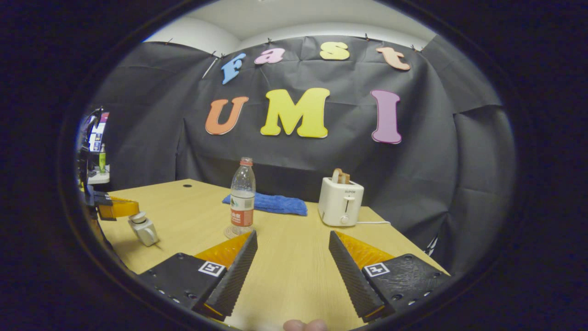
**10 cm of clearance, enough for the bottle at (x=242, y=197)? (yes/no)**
yes

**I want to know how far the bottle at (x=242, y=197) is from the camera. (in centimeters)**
Looks like 32.6 cm.

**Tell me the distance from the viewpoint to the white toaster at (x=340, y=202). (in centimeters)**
I'd say 47.6 cm.

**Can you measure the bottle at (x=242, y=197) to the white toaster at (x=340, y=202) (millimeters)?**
My estimate is 313 mm.

